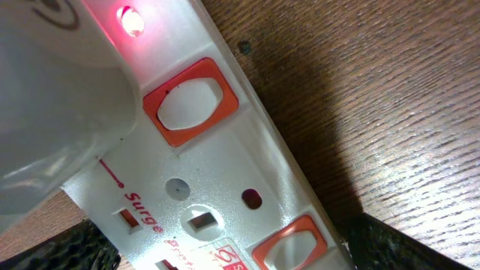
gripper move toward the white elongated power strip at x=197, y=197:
Left 1.1cm, up 2.6cm and back 1.6cm
